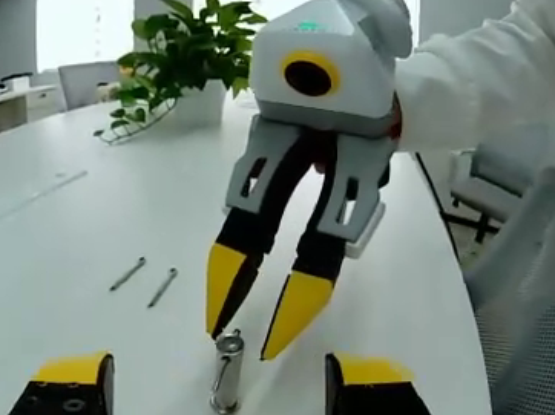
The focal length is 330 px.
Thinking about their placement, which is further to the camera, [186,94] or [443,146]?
[186,94]

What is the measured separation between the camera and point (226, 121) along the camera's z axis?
923 mm

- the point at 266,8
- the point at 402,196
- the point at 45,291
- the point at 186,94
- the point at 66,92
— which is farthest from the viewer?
the point at 266,8

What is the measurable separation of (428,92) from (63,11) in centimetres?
414.6

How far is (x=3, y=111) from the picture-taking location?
237.1 cm

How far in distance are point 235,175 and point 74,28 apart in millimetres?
3890

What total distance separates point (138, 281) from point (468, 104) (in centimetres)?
31.2

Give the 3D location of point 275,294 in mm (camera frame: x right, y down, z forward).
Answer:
(-1, 75, 275)

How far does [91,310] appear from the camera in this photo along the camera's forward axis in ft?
0.724

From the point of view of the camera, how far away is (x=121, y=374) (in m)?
0.176

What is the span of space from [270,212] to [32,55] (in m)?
4.594

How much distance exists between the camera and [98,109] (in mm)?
1057

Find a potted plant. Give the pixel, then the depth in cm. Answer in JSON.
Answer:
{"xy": [187, 72], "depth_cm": 72.3}

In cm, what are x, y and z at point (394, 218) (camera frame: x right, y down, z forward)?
(17.1, 1.4, 44.9)

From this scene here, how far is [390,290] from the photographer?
299mm

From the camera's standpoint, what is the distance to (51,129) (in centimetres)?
76.3

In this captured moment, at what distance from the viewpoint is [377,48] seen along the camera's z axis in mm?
139

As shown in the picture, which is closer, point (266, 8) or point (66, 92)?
point (66, 92)
